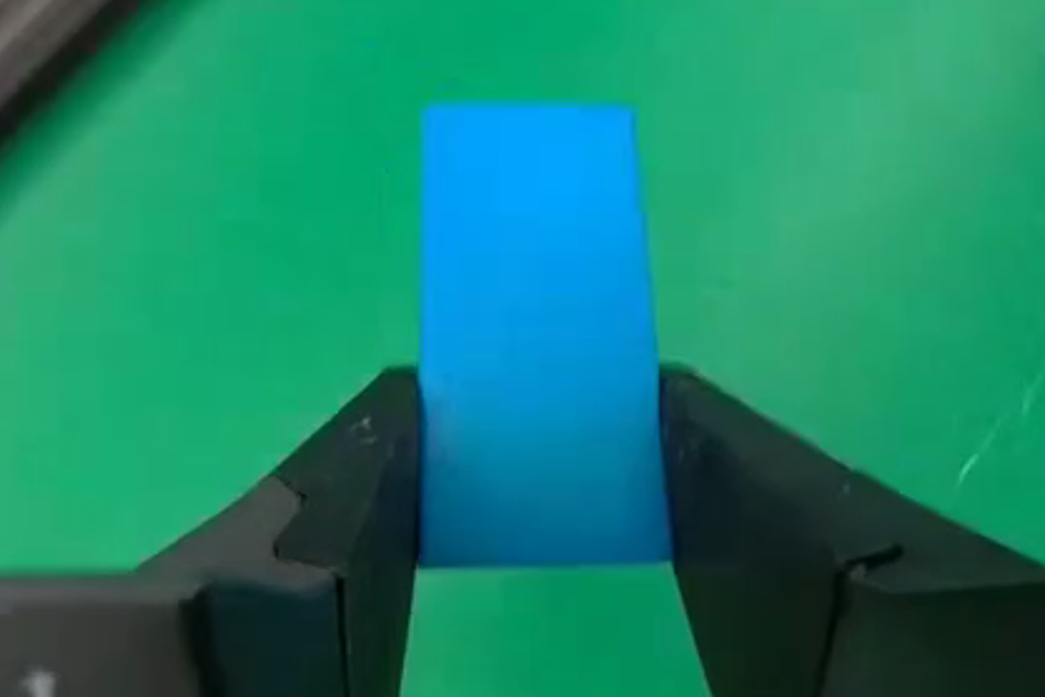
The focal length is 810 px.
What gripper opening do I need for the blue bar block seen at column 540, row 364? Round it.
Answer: Roughly 3 cm
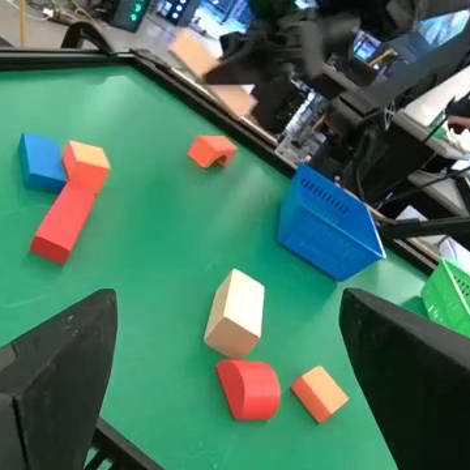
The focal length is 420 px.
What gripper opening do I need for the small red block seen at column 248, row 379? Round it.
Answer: Roughly 4 cm
